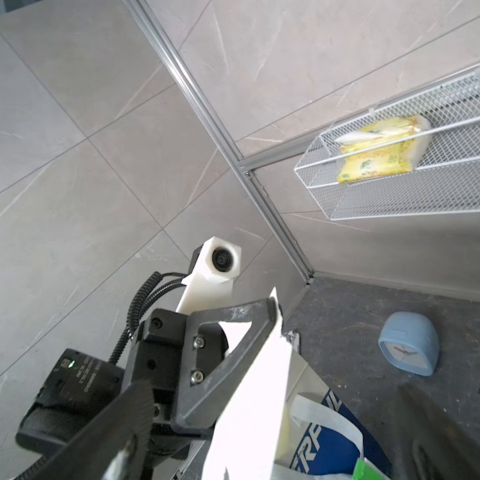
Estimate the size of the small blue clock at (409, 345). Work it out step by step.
Physical span ≈ 11.2 cm
Endpoints: (400, 368), (423, 316)
Span in the image = √((423 − 400)² + (368 − 316)²) = 57 px
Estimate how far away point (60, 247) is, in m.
0.62
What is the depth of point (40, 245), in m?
0.60
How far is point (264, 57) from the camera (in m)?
0.58
